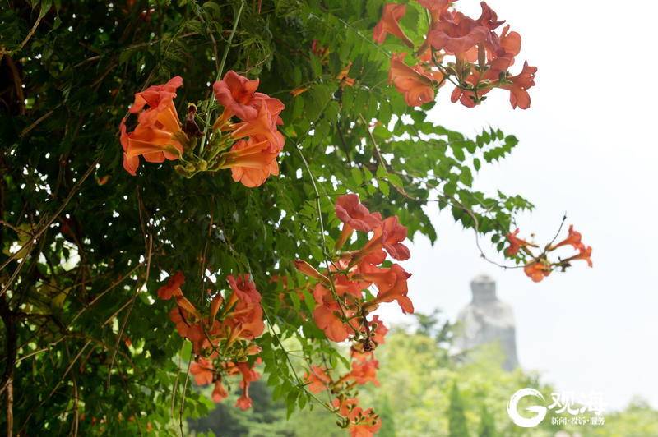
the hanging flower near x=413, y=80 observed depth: 1.35 metres
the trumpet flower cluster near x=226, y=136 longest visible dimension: 0.16 metres
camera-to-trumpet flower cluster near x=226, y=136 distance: 1.09 metres
